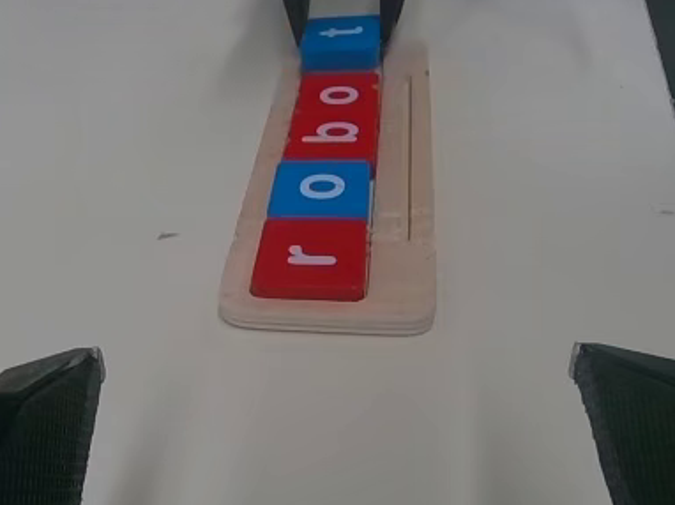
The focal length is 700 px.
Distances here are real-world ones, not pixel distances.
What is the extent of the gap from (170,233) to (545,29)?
7.52 inches

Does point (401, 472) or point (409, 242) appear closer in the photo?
point (401, 472)

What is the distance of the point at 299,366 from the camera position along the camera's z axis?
176 mm

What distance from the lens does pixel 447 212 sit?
0.725ft

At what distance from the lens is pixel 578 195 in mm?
225

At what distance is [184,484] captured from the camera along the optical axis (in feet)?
0.490

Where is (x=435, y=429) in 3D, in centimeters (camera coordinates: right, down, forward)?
(2.3, 4.1, 16.0)

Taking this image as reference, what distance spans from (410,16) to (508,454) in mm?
226

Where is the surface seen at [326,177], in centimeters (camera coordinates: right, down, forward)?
(-0.4, -2.4, 22.4)

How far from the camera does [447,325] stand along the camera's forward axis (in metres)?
0.186

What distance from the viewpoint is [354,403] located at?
0.166m

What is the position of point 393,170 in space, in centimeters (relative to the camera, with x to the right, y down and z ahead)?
(1.8, -2.7, 23.8)

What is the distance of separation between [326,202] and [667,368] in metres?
0.139

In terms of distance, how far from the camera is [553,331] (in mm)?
184

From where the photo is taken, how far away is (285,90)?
0.277 metres

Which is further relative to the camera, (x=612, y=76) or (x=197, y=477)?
(x=612, y=76)

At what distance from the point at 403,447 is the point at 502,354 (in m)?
0.039

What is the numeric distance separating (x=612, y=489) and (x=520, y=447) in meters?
0.064

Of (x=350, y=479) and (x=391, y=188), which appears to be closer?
(x=350, y=479)

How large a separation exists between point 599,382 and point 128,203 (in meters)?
0.171

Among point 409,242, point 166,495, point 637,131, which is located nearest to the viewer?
point 166,495

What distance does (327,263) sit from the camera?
19.5cm

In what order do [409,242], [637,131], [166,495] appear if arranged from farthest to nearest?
1. [637,131]
2. [409,242]
3. [166,495]
